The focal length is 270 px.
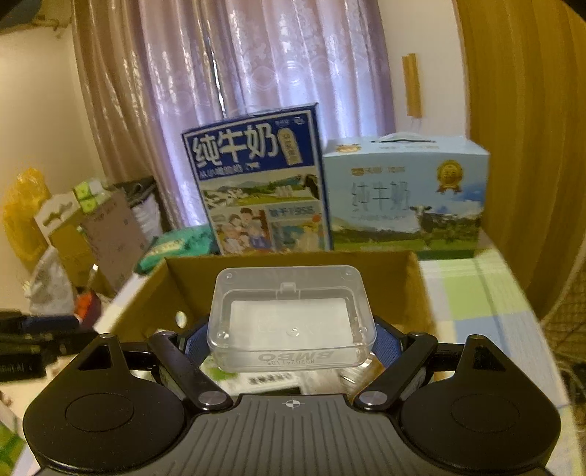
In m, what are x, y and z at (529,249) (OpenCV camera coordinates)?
(0.651, -0.010, 0.547)

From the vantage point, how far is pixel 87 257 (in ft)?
3.096

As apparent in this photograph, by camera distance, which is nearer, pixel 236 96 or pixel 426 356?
pixel 426 356

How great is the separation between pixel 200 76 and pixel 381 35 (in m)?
0.911

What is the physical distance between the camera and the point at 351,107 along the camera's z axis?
3.784 ft

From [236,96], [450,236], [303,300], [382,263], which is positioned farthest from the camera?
[236,96]

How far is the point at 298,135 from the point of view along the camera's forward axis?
0.386 m

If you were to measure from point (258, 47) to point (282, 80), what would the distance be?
0.723 ft

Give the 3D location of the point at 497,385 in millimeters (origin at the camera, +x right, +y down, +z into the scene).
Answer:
(54, 35, 51)

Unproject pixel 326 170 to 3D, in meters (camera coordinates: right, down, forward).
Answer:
(0.053, -0.128, 0.410)

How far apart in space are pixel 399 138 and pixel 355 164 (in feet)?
0.382

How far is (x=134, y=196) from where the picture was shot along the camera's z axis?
1304 mm

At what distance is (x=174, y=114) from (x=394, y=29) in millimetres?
1177

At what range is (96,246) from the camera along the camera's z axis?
0.962 m

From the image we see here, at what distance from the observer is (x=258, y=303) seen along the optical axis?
0.125 meters

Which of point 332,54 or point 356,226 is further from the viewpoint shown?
point 332,54

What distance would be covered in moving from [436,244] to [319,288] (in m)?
0.394

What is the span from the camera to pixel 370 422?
4.9cm

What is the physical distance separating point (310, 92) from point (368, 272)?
3.789 feet

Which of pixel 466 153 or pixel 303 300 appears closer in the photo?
pixel 303 300

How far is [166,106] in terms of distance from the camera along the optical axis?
1.246 m

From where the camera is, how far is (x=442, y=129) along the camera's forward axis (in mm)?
580

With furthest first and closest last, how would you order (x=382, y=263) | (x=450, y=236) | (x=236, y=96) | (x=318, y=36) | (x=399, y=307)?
1. (x=236, y=96)
2. (x=318, y=36)
3. (x=450, y=236)
4. (x=399, y=307)
5. (x=382, y=263)
